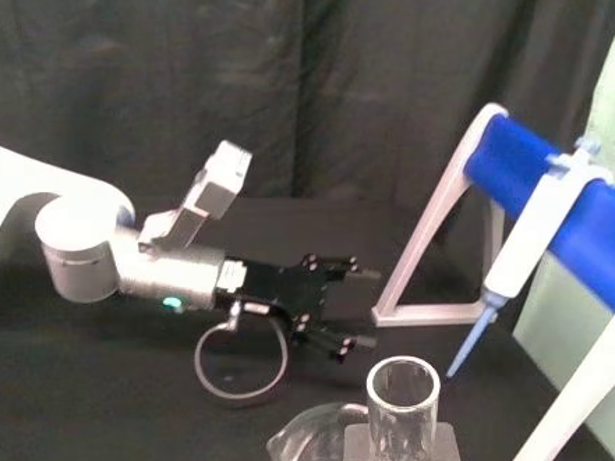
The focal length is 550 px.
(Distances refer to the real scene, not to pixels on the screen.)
[request] How far is the spot at column 137, row 138 located from the spot at column 6, row 43?
[reply] Roughly 7.7 inches.
[request] depth of the spot at column 271, row 180 relative to the spot at column 410, row 319, how much more
[reply] Roughly 10.0 inches.
[request] Does the camera see the spot at column 214, row 130 from a shorter distance than the spot at column 506, row 372? Reply YES or NO.
[reply] NO.
